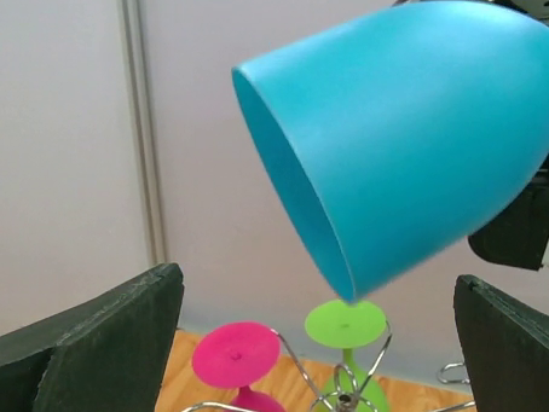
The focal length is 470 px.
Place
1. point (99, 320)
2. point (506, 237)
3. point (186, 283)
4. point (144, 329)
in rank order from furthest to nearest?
1. point (186, 283)
2. point (506, 237)
3. point (144, 329)
4. point (99, 320)

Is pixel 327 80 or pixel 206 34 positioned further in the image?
pixel 206 34

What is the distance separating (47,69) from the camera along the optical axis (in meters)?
0.73

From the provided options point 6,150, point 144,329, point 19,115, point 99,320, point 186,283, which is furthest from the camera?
point 186,283

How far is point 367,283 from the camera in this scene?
129mm

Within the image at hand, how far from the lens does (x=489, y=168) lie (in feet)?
0.42

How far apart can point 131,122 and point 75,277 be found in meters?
0.28

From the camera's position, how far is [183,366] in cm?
86.8

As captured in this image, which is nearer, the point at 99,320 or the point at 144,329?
the point at 99,320

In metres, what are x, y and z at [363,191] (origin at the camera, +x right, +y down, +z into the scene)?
(0.022, -0.004, 0.116)

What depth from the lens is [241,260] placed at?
924 mm

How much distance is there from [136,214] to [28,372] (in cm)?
86.7

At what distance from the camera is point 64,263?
759 mm

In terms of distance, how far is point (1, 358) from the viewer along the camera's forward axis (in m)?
0.08

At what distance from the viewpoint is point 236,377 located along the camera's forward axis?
0.38 meters

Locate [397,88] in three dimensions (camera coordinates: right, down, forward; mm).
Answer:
(32, -31, 122)

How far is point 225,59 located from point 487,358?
73.7cm

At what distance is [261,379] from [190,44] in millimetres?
586

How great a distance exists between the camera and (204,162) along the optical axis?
34.31 inches

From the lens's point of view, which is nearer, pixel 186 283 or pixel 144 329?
pixel 144 329

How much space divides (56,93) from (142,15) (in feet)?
0.63

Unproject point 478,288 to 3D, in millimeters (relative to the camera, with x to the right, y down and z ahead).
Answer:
(56, 22, 124)
